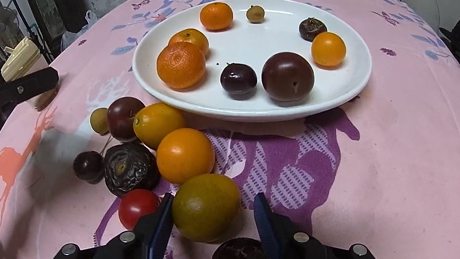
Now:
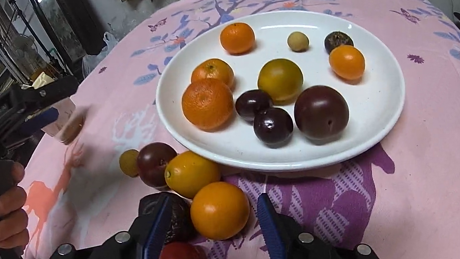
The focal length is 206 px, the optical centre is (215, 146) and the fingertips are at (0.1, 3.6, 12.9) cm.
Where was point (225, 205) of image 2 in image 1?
[191, 147]
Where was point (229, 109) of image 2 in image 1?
[201, 70]
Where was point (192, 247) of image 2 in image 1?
[155, 195]
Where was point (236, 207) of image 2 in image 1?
[202, 149]
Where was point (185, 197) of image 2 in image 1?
[152, 148]
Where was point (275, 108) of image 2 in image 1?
[242, 64]
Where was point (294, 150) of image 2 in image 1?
[258, 103]
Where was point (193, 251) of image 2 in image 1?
[156, 199]
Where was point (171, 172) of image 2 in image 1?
[140, 119]
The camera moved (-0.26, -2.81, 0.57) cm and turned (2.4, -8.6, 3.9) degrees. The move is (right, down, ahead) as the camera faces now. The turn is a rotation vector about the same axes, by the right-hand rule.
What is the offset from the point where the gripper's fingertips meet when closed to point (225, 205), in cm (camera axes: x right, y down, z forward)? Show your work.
Match in image 1: (191, 147)
Lens distortion: small
Corrected for the turn = (191, 147) rotated by (-2.4, 8.6, -3.9) degrees = (222, 156)
Shift in y = 156 - 205 = -49 px
Pixels from centre = 156 - 146 = 10 px
Depth = (focal length · move down - pixels from centre · move ahead) / shift = (206 · (-2.81) - 10 · 0.57) / (-49) = (-578.86 - 5.7) / (-49) = -584.56 / (-49) = 11.9 cm
Right of the camera = (x - centre x) · depth / focal length = (225 - 215) · 11.9 / 206 = 0.6 cm
Down from the camera = (y - centre y) · depth / focal length = (205 - 146) · 11.9 / 206 = 3.4 cm
Offset = (right, down, depth) - fingertips = (0.6, 3.4, 11.9) - (0.1, 3.6, 12.9) = (0.5, -0.2, -1.0) cm
Would closing now pinch that exact spot? yes
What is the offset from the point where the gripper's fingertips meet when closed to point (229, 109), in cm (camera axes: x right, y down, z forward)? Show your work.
Match in image 1: (201, 70)
Lens distortion: too large to triangulate
Estimated depth ≈ 16.9 cm
Right of the camera = (x - centre x) · depth / focal length = (229 - 215) · 16.9 / 206 = 1.1 cm
Down from the camera = (y - centre y) · depth / focal length = (109 - 146) · 16.9 / 206 = -3.0 cm
Offset = (right, down, depth) - fingertips = (1.1, -3.0, 16.9) - (0.1, 3.6, 12.9) = (1.0, -6.6, 4.0) cm
Would closing now pinch that exact spot? no
